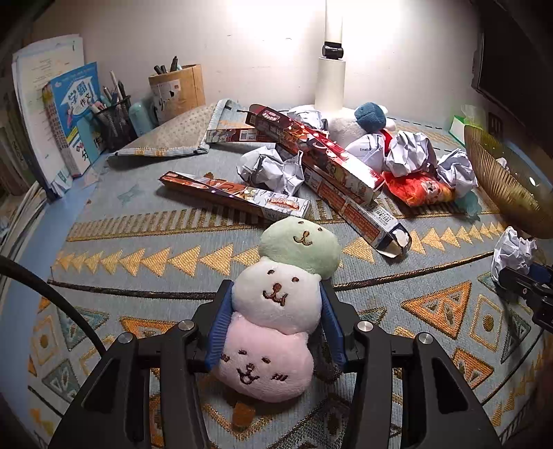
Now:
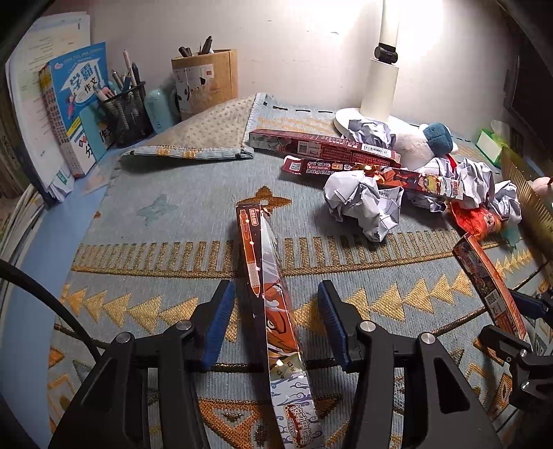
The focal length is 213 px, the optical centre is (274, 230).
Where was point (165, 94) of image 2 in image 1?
[145, 106]
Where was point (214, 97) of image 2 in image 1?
[182, 106]
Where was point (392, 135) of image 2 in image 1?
[324, 120]
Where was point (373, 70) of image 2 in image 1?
[321, 67]
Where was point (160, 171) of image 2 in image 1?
[138, 168]
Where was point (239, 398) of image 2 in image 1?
[156, 318]
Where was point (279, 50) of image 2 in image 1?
[240, 60]
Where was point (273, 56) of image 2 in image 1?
[235, 66]
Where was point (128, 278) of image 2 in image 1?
[104, 240]
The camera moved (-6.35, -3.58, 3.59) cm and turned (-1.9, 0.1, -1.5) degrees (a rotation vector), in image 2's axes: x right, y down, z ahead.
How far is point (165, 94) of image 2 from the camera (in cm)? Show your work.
Match in image 1: (145, 106)
Lens distortion: too large to triangulate
Depth by eye ~ 23.4 cm
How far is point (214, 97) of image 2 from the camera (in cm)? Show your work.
Match in image 1: (182, 106)
Lens distortion: too large to triangulate
Depth by eye ~ 23.5 cm
